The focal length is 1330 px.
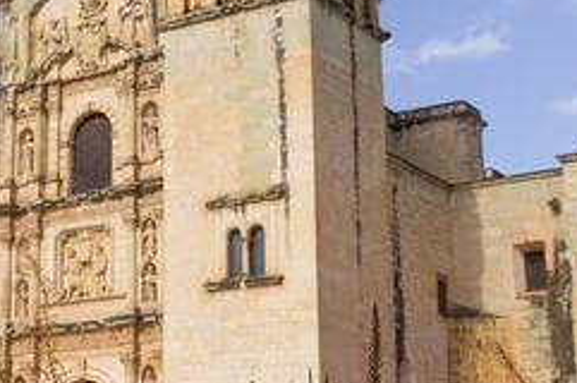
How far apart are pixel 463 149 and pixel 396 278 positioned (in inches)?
230

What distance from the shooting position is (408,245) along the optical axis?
27720 millimetres

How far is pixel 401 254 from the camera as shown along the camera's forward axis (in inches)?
1075

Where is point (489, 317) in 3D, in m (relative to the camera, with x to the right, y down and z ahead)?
(4.21, 2.65, 28.84)

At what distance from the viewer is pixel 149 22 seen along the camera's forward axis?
28406 millimetres

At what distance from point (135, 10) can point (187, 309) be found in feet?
23.7

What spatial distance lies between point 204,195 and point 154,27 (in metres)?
4.64

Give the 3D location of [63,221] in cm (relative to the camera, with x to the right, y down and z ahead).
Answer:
(-485, 65, 2851)

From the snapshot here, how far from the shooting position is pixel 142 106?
28.0 meters

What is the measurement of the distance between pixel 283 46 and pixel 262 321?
5.25 meters

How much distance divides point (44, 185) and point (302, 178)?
723 cm

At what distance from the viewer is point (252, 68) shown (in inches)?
1010

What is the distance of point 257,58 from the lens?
2563cm

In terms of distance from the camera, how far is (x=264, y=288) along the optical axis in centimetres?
2436

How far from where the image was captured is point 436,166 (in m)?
32.0

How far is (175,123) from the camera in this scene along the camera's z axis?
2635 centimetres

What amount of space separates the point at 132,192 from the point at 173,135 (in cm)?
180

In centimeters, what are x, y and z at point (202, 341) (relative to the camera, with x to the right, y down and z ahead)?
(-161, 279, 2484)
